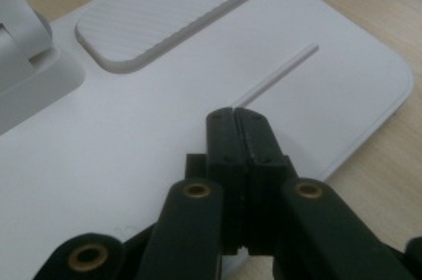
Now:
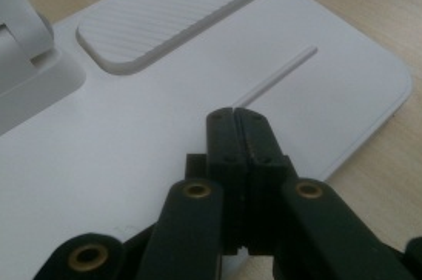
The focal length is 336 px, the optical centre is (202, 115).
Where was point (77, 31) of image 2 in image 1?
[76, 29]
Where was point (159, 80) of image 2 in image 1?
[159, 79]
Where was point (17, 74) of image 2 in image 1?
[16, 74]
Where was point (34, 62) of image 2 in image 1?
[32, 61]
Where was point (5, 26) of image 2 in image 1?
[2, 26]
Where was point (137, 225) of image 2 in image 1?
[137, 225]
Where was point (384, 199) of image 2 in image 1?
[384, 198]
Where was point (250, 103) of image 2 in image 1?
[249, 103]
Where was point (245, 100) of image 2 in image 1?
[245, 100]
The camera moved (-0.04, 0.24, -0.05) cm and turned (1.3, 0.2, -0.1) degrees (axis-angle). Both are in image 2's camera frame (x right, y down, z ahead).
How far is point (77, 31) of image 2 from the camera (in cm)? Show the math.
In image 1: (76, 29)
Lens distortion: small
Corrected for the turn = (76, 29) rotated by (-1.3, -0.2, 0.1) degrees = (76, 37)
Disparity in y = 37 - 31 = 6 px, too small to triangulate
Depth ~ 13.8 cm
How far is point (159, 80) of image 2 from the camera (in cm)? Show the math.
In image 1: (159, 79)
Lens distortion: small
Corrected for the turn = (159, 79) rotated by (-1.3, -0.2, 0.1) degrees = (158, 87)
Disparity in y = 87 - 80 = 7 px, too small to triangulate
Depth ~ 12.8 cm
